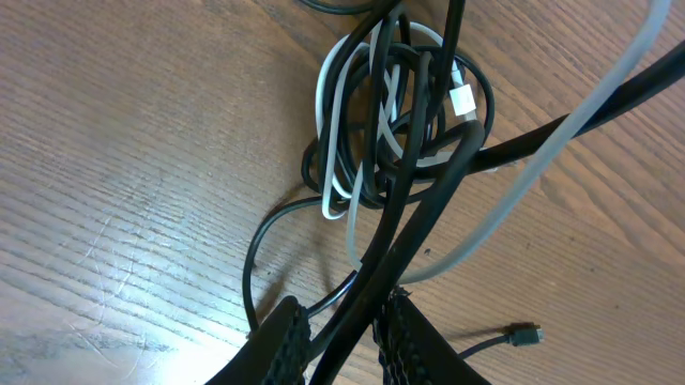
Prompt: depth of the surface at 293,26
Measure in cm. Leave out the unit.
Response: 19.6

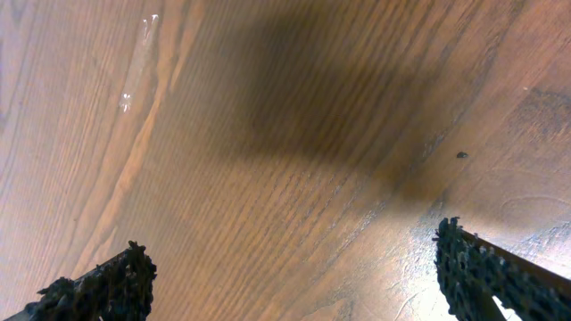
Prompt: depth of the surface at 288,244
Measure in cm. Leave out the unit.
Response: 17.6

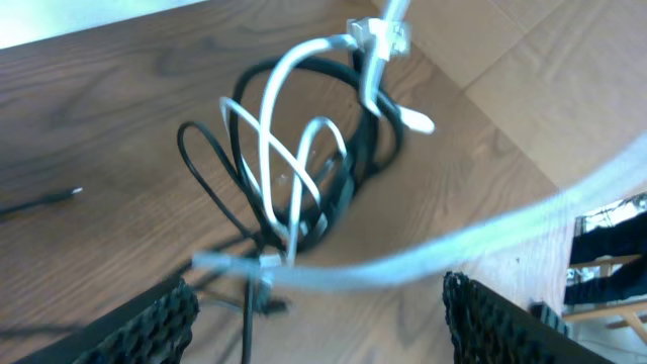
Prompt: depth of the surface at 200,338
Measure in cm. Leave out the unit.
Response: 31.6

